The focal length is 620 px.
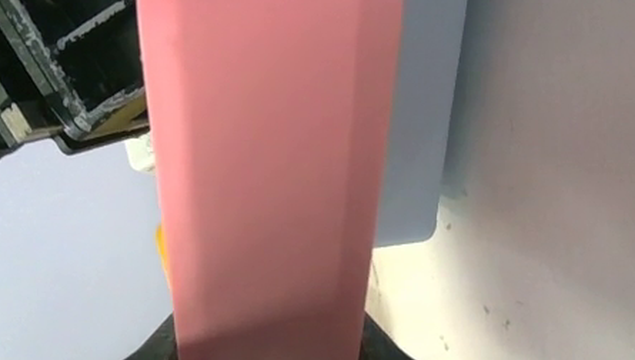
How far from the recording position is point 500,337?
186 millimetres

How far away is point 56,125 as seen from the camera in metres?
0.18

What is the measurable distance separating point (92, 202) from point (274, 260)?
2.711 feet

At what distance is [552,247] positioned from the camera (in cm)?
15.5

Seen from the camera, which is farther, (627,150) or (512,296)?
(512,296)

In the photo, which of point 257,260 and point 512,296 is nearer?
point 257,260

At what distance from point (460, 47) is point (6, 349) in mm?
875

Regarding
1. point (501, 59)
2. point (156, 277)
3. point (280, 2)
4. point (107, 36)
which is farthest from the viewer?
point (156, 277)

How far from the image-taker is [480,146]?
0.17m

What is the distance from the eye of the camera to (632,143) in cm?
12.6

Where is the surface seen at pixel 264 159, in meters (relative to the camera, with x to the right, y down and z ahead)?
(-0.008, -0.003, 0.082)

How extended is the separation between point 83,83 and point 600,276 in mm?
146

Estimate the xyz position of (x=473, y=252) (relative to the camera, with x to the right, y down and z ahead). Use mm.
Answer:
(46, 22, 190)

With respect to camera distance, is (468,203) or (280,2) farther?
(468,203)

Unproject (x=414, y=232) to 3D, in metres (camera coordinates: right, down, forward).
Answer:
(0.028, 0.016, 0.190)

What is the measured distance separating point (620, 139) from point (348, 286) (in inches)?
2.79

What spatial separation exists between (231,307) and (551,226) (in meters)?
0.09

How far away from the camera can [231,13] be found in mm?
73

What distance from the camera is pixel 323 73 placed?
77 mm

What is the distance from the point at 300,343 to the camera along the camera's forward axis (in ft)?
0.32

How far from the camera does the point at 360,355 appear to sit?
0.10 metres

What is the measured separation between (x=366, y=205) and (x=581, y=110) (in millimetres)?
73

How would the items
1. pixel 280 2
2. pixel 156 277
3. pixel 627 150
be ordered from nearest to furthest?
pixel 280 2 < pixel 627 150 < pixel 156 277
